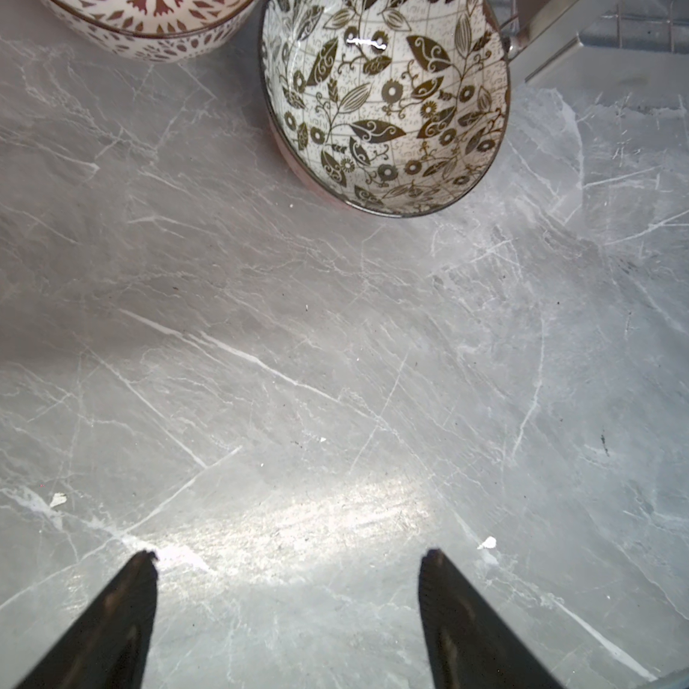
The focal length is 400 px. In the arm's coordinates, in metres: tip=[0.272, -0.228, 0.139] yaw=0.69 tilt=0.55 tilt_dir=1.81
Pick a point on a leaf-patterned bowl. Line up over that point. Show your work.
Leaf-patterned bowl: at (385, 67)
Spot straight below the gripper: (232, 452)
Gap right in the image ≈ 0.079 m
Gap up in the image ≈ 0.192 m
Image right, in the arm's axes = (cos(yaw), sin(yaw)) = (cos(0.69), sin(0.69)) = (0.771, 0.637)
Image up, in the arm's axes = (-sin(yaw), cos(yaw)) = (-0.637, 0.771)
Move = gap right × image right + gap up × image up = 0.079 × (0.771, 0.637) + 0.192 × (-0.637, 0.771) = (-0.061, 0.198) m
Target = tip + move = (0.272, -0.228) + (-0.061, 0.198) = (0.211, -0.030) m
Length of the move = √((-0.061)² + 0.198²) = 0.207 m
Lined up already (within 0.02 m)? 0.207 ≥ 0.02, so no
